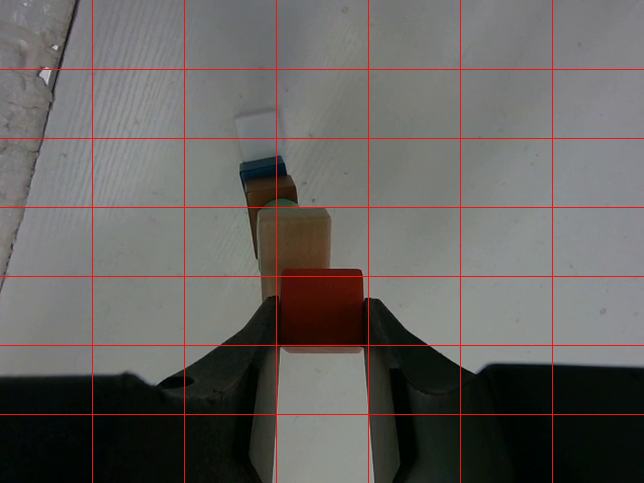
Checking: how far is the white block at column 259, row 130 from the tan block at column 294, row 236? The distance separating the white block at column 259, row 130 and the tan block at column 294, row 236 is roughly 14.5 cm.
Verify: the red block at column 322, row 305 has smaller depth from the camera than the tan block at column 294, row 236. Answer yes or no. yes
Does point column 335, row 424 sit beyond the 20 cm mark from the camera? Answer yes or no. yes
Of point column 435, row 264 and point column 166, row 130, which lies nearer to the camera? When point column 435, row 264 and point column 166, row 130 are compared by distance to the camera, the closer is point column 166, row 130.
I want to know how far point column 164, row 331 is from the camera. In camera coordinates, point column 164, row 331 has a depth of 33.4 cm.
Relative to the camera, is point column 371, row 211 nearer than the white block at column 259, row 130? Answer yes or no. no
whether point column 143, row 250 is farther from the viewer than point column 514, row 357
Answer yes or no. no
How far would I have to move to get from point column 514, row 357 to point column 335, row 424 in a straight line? A string stretched from point column 514, row 357 to point column 335, row 424 would measure 20.4 cm.
